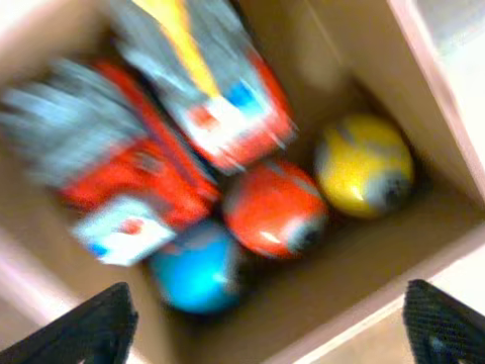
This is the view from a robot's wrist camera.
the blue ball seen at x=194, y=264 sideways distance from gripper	44 mm to the left
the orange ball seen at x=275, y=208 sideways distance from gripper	2 mm to the right
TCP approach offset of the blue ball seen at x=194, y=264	75 mm
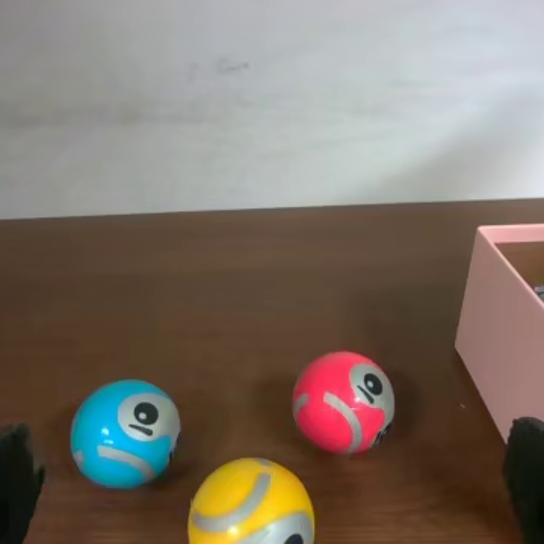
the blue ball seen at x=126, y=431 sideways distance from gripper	76 mm to the left
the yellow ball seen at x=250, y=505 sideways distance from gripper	11 mm to the left
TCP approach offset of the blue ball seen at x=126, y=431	118 mm
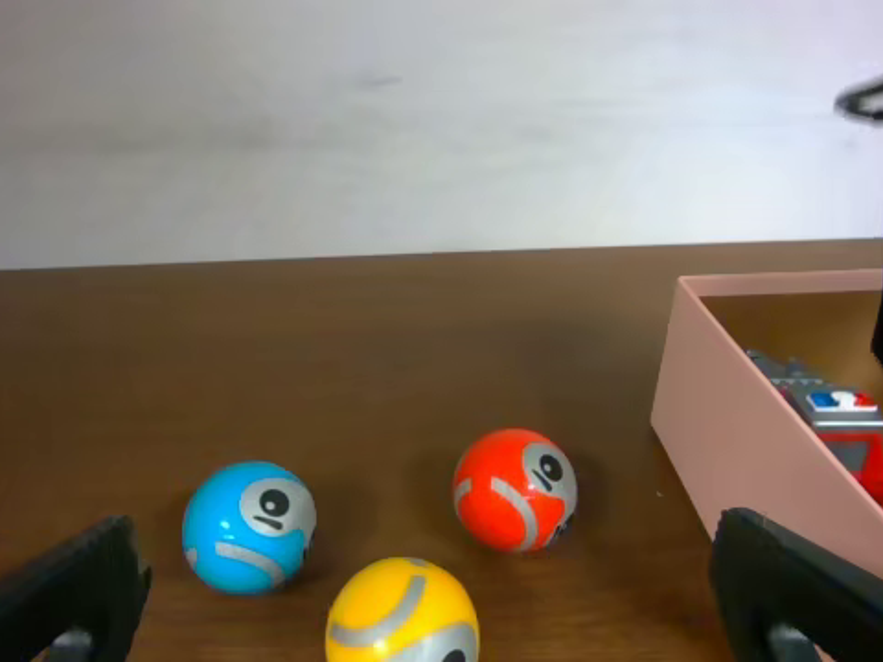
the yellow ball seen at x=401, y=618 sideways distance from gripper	11 mm to the left
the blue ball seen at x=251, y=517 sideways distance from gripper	77 mm to the left
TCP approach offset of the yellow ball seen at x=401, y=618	72 mm
